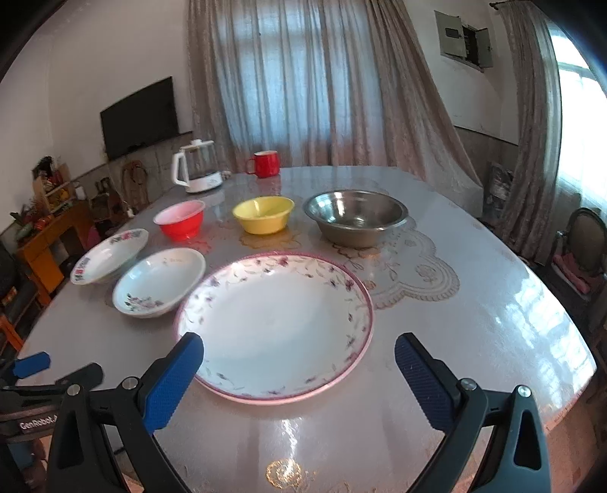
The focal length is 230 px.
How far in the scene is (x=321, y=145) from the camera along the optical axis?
1.74 m

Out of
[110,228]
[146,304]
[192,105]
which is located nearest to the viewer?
[146,304]

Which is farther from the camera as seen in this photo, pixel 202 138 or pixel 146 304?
pixel 202 138

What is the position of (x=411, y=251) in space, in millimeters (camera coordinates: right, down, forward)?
(185, -22, 346)

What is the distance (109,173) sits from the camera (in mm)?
1812

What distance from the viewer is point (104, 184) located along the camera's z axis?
73.38 inches

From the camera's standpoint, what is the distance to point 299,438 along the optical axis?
146mm

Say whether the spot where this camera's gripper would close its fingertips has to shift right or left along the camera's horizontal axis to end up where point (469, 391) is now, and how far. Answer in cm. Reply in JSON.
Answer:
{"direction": "right", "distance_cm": 5.6}

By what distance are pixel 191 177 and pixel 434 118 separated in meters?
1.85

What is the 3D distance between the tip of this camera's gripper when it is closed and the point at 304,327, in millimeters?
99

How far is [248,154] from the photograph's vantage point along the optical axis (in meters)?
1.78

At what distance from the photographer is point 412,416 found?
14.7 cm

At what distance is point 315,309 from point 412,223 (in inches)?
12.04

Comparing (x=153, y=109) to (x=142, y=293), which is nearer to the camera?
(x=142, y=293)

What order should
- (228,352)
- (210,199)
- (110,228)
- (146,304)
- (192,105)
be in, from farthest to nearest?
(110,228)
(192,105)
(210,199)
(146,304)
(228,352)

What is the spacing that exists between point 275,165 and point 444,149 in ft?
5.18

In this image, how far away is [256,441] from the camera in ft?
0.47

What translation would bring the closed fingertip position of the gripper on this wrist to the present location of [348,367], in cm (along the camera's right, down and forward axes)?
(3.7, 4.2, 3.4)

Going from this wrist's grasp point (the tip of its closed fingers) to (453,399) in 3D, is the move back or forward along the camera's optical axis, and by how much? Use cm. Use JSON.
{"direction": "back", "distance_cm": 7.6}

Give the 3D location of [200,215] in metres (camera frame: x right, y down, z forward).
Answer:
(-0.194, -0.098, 0.430)

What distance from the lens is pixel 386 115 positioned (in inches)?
56.71

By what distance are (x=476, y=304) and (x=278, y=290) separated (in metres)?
0.26

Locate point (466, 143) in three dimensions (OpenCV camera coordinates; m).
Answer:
(1.759, -1.260, 1.703)

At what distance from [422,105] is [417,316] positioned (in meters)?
1.90

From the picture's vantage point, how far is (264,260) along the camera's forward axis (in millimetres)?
298

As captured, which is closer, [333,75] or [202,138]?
[333,75]

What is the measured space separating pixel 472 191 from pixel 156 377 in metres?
2.24
